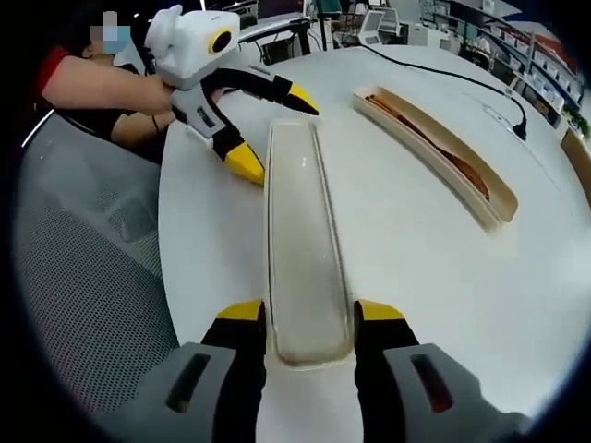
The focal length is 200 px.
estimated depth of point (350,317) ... 115 mm
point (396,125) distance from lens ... 182 mm
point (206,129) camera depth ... 142 mm
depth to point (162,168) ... 252 mm
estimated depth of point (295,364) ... 100 mm
